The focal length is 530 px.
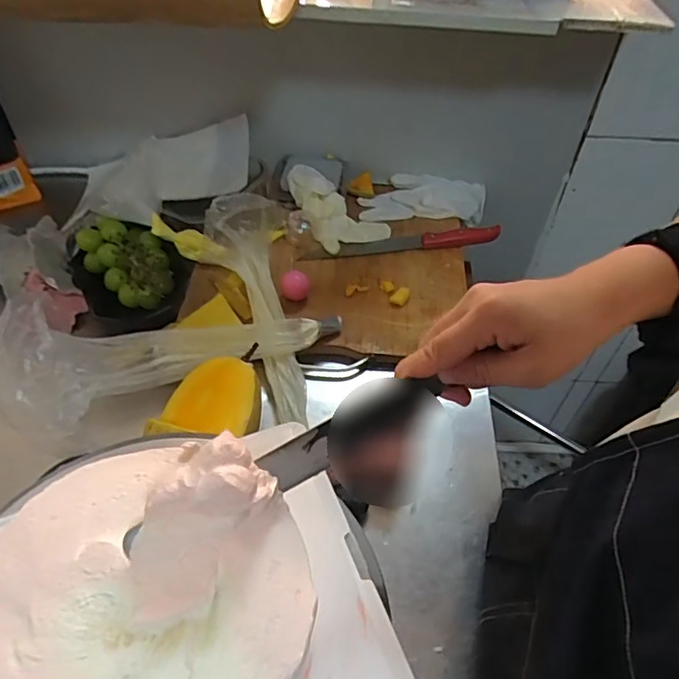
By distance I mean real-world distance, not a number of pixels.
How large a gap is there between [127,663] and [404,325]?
480 mm

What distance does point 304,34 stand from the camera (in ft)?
2.018

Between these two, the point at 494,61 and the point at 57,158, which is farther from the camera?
the point at 57,158

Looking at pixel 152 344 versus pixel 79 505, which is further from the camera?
pixel 152 344

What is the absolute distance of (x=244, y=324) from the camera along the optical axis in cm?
62.6

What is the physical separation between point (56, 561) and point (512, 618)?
0.293m

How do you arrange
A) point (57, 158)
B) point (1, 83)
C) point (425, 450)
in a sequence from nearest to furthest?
point (425, 450) → point (1, 83) → point (57, 158)

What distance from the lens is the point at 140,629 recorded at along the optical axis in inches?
9.60

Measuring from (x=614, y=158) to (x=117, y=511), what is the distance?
80.5cm

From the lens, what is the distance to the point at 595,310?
0.300 meters

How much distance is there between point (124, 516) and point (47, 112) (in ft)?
2.302

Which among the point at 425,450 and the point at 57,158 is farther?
the point at 57,158

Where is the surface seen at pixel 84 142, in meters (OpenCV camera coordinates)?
(-0.371, -0.288, 0.817)

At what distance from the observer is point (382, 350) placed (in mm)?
625

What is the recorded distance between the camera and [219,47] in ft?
2.156

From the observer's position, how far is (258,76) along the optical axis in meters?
0.702

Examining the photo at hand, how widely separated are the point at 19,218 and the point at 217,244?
35.3 cm

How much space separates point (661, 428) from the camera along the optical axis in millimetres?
241

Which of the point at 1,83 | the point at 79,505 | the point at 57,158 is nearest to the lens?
the point at 79,505

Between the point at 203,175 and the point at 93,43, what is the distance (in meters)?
0.189

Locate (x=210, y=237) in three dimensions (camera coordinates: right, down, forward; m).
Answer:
(-0.158, -0.125, 0.678)

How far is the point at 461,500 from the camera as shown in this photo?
52.5 centimetres

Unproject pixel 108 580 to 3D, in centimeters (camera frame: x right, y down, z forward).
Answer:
(-10.9, 11.5, 25.6)
